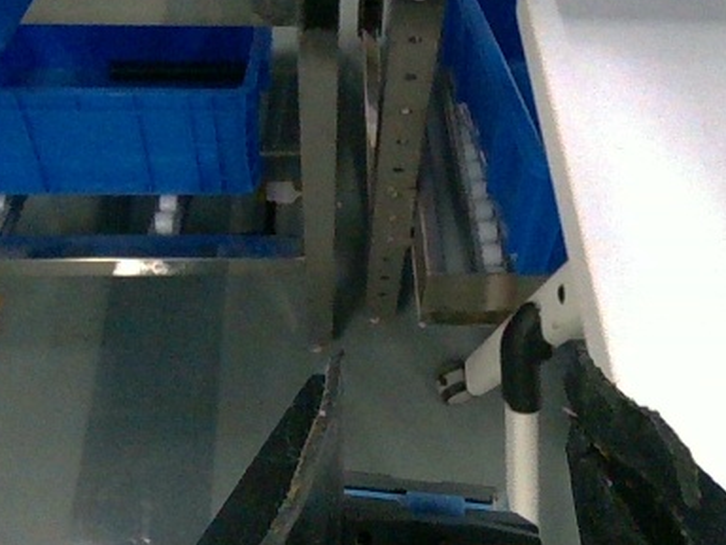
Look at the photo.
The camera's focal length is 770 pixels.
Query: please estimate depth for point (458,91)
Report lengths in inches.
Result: 41.1 inches.
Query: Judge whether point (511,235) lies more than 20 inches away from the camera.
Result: Yes.
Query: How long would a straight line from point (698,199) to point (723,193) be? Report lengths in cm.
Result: 1.7 centimetres.
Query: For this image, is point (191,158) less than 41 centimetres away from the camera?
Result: No.
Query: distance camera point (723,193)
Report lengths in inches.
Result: 17.6 inches.
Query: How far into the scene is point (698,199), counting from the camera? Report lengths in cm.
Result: 44.3 centimetres.
